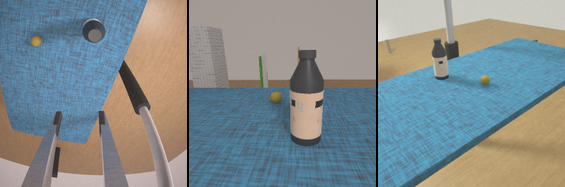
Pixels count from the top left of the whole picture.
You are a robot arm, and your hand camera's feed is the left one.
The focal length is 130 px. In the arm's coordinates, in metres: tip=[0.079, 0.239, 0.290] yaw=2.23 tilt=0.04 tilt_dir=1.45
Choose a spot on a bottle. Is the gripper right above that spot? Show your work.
Bottle: at (93, 32)
Where the gripper would land: (85, 37)
Offset right in the image: about 0.023 m
Offset up in the image: about 0.046 m
Image right, in the arm's axes = (cos(yaw), sin(yaw)) = (cos(2.23), sin(2.23)) = (-0.612, 0.790)
Image up, in the arm's axes = (-sin(yaw), cos(yaw)) = (-0.790, -0.612)
Move = offset right * image right + offset up * image up = 0.023 * (-0.612, 0.790) + 0.046 * (-0.790, -0.612) = (-0.050, -0.010) m
New position = tip + move = (0.079, 0.239) + (-0.050, -0.010) = (0.029, 0.229) m
Distance to move = sqrt((-0.050)^2 + (-0.010)^2) = 0.051 m
Lined up (within 0.02 m)? 0.051 >= 0.02, so no
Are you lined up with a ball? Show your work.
Ball: at (35, 40)
Where the gripper would land: (85, 37)
Offset right in the image: about -0.170 m
Offset up in the image: about 0.014 m, after correcting for the viewing angle (in raw pixels, the point is below the landing spot)
Image right, in the arm's axes = (cos(yaw), sin(yaw)) = (cos(2.23), sin(2.23)) = (-0.612, 0.790)
Image up, in the arm's axes = (-sin(yaw), cos(yaw)) = (-0.790, -0.612)
Move = offset right * image right + offset up * image up = -0.170 * (-0.612, 0.790) + 0.014 * (-0.790, -0.612) = (0.093, -0.143) m
New position = tip + move = (0.079, 0.239) + (0.093, -0.143) = (0.172, 0.096) m
Distance to move = sqrt(0.093^2 + (-0.143)^2) = 0.171 m
Lined up (within 0.02 m)? 0.171 >= 0.02, so no
